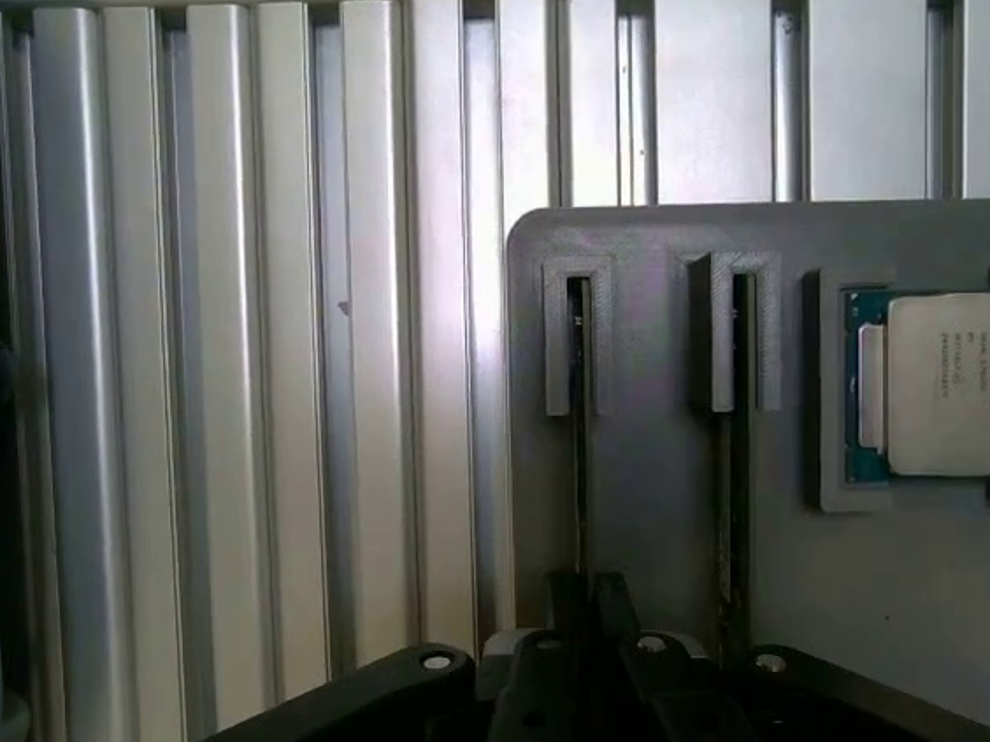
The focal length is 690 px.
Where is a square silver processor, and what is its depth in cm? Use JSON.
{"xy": [968, 351], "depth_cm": 15.7}
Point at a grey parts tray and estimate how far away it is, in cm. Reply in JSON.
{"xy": [948, 588], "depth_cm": 17.3}
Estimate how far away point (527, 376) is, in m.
0.174
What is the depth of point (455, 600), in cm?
18.4
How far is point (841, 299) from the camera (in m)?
0.160
